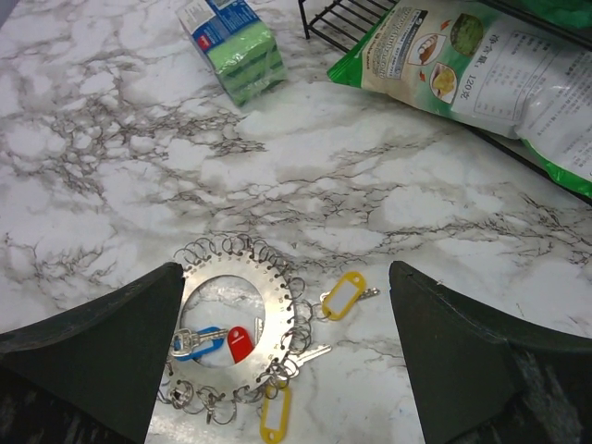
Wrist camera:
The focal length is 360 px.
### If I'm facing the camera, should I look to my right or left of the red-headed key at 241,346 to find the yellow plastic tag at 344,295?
Left.

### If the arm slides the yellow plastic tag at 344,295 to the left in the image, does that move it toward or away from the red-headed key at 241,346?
Toward.

